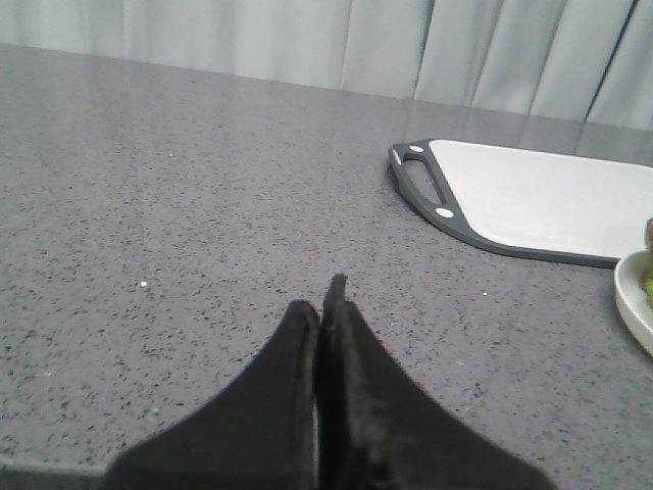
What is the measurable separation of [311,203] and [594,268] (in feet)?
0.771

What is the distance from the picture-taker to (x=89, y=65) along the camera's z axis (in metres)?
0.701

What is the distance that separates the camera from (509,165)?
0.564 meters

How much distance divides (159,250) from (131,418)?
13.7cm

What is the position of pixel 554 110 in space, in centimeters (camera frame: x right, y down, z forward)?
(35.9, -17.7, 79.8)

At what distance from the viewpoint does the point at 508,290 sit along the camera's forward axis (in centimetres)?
35.8

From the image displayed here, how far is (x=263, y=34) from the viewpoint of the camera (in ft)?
2.383

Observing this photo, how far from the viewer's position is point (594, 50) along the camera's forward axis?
0.748m

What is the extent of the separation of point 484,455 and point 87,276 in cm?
29.9

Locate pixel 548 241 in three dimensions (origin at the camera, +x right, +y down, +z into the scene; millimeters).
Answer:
(183, 16, 417)

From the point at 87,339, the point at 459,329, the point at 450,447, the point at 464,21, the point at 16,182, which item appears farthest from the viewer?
the point at 464,21

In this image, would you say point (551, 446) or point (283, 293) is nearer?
point (551, 446)

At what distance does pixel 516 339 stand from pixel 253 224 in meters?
0.205

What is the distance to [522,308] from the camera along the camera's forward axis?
0.340 m

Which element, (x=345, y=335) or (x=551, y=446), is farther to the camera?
(x=551, y=446)

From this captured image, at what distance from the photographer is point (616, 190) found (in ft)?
1.770

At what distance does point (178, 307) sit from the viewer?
295 mm

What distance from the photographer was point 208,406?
0.072m

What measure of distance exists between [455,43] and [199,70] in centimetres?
38.1

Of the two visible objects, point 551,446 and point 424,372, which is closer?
point 551,446

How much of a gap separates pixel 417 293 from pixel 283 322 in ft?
0.800

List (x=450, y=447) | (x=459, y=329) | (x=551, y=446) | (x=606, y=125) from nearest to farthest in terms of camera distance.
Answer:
(x=450, y=447) → (x=551, y=446) → (x=459, y=329) → (x=606, y=125)

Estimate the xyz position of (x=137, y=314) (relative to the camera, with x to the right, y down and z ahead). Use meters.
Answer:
(-0.108, 0.053, 0.286)
